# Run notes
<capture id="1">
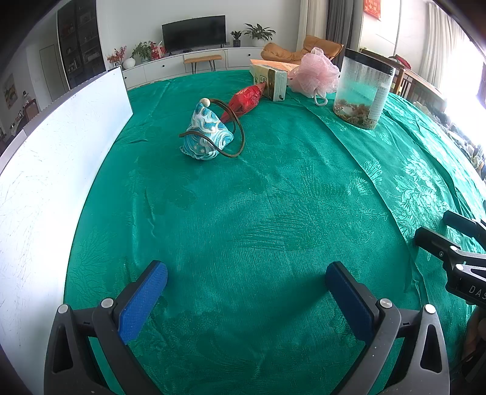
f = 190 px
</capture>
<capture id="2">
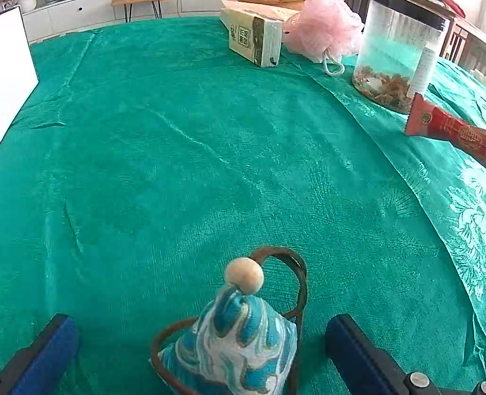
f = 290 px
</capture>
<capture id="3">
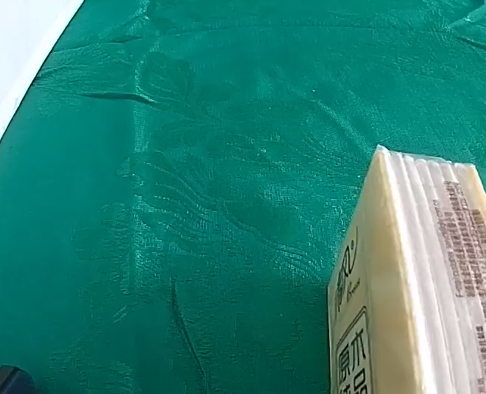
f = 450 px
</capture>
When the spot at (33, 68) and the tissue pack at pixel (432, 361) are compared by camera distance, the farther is the spot at (33, 68).
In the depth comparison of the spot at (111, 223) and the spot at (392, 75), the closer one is the spot at (111, 223).
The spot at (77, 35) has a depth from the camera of 22.4 centimetres.
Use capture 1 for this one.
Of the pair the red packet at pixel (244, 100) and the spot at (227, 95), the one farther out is the spot at (227, 95).
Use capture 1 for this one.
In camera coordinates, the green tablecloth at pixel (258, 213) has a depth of 13.6 centimetres.
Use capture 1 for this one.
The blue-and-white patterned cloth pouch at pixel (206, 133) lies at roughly 14.6 centimetres from the camera.
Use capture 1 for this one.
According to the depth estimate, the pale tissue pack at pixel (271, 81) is 23.6 centimetres from the camera.
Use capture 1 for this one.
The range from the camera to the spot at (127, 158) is 17.8 centimetres.
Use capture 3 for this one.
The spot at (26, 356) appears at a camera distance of 10.9 centimetres.
